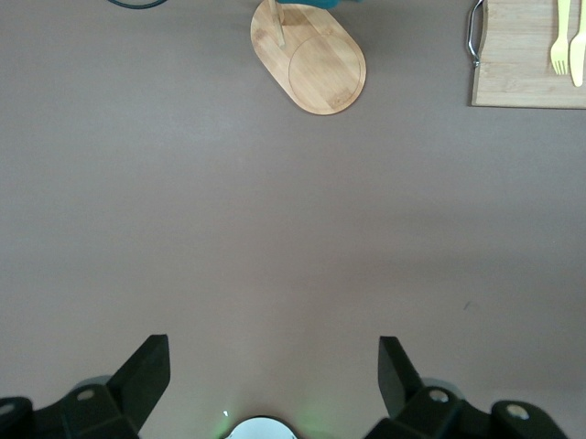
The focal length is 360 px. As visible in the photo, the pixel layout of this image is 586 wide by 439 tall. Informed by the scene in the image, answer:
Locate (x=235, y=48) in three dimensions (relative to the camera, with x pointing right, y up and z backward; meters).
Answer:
(-0.101, 0.296, -0.594)

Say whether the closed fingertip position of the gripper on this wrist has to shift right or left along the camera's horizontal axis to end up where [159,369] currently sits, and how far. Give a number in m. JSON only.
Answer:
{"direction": "left", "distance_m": 0.045}

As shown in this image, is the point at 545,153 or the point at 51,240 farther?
the point at 51,240

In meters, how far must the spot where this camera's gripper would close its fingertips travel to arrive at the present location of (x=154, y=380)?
0.053

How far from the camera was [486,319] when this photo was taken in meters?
0.665

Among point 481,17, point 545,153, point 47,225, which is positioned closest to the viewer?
point 481,17

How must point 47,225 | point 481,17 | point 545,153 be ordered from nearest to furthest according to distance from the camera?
point 481,17 < point 545,153 < point 47,225

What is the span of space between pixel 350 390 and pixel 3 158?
78.2 centimetres

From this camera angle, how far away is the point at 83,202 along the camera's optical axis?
0.647 metres

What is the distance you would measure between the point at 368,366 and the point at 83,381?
22.57 inches

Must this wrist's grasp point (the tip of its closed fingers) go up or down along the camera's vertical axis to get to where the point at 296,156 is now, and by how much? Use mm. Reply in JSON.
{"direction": "up", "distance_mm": 179}

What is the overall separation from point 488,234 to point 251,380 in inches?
20.78

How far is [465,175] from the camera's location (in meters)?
0.620

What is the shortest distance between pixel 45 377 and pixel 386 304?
699 millimetres

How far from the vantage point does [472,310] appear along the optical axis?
26.09 inches

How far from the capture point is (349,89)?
591 mm

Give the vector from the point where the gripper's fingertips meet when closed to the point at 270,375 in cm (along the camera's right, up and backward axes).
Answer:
(-4.0, -23.8, -53.4)

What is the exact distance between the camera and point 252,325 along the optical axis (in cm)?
68.0

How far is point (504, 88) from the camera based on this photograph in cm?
57.8

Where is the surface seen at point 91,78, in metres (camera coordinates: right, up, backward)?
(-0.355, 0.252, -0.609)

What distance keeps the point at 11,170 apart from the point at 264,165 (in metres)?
0.462

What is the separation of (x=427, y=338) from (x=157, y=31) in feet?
2.407

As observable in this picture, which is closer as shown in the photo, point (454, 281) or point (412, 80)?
point (412, 80)

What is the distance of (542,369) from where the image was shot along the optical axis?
2.232 ft

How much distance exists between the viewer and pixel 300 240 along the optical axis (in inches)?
25.53

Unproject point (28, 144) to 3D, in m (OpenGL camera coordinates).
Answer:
(-0.480, 0.141, -0.632)

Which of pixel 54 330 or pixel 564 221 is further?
pixel 54 330
